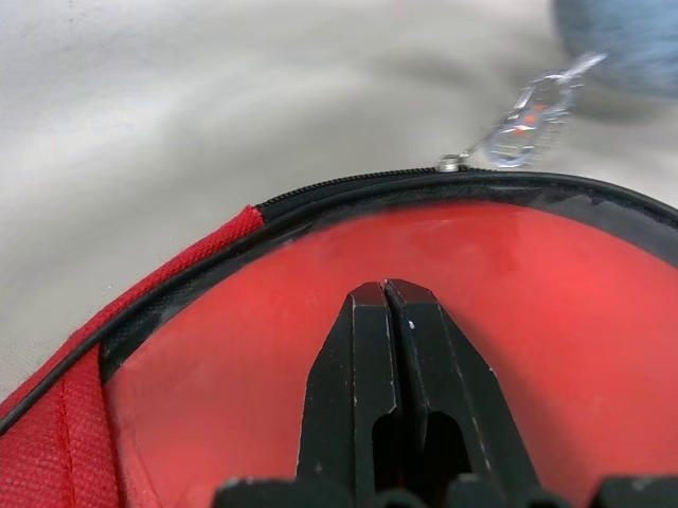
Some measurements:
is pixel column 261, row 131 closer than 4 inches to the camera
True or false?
False
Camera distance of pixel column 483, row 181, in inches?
4.9 inches or so.
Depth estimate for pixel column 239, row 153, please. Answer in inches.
5.6 inches.
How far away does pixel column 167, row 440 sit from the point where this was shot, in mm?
Approximately 85 millimetres.
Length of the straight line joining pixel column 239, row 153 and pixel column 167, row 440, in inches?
My estimate is 3.7 inches.
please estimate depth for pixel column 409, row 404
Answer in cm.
Roughly 6.5 centimetres.
